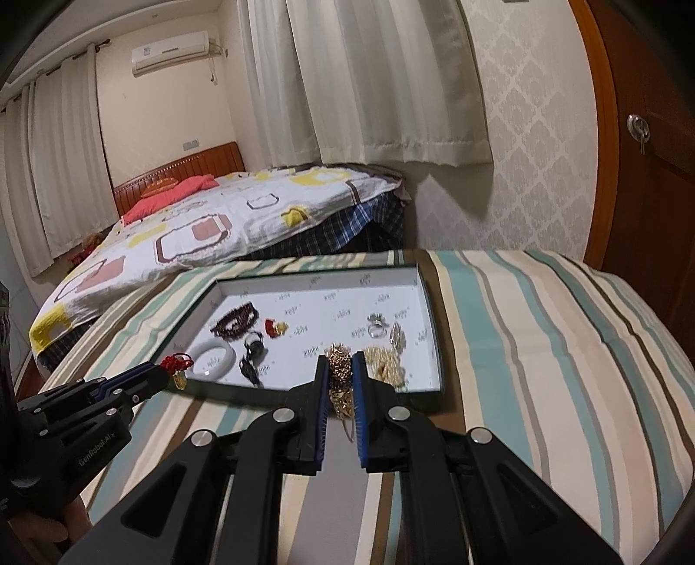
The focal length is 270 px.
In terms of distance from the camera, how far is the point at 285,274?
39.9 centimetres

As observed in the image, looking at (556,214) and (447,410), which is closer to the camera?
(447,410)

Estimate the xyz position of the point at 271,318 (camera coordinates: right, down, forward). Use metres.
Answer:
(-0.094, 0.028, 0.362)

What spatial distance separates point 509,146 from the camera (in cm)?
55.9

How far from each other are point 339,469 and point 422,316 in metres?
0.20

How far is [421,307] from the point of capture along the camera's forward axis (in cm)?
32.6

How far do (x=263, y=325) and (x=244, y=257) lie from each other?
0.47 metres

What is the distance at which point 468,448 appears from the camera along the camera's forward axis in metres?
0.06

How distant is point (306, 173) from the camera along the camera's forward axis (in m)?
1.16

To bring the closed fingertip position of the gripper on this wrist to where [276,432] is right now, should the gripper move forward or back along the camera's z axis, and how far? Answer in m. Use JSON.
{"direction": "back", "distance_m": 0.061}

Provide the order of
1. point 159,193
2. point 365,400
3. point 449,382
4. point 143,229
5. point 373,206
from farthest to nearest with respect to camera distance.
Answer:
point 159,193, point 143,229, point 373,206, point 449,382, point 365,400

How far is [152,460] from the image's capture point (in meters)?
0.18

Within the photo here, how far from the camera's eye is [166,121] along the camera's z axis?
1798mm

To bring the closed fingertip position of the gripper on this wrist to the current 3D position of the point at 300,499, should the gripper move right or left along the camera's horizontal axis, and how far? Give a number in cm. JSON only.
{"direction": "left", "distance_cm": 3.1}

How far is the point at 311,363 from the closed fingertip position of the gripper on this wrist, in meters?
0.16

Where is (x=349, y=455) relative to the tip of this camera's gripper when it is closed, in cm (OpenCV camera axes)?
(0.8, 9.1, 5.9)

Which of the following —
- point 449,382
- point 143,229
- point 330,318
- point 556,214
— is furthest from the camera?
point 143,229

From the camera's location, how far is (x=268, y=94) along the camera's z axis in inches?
47.01

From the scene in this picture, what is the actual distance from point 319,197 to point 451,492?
0.91 m

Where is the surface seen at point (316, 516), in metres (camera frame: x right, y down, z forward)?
(-0.017, 0.161, 0.146)

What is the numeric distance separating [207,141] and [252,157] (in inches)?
23.42

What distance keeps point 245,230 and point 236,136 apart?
7.620ft

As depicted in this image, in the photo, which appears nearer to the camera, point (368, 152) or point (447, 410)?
point (447, 410)

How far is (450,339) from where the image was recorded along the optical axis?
10.82 inches

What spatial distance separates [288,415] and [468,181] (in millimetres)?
902

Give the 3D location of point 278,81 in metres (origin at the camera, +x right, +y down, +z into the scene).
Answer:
(-0.329, -1.172, 1.060)

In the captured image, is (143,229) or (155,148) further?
(155,148)
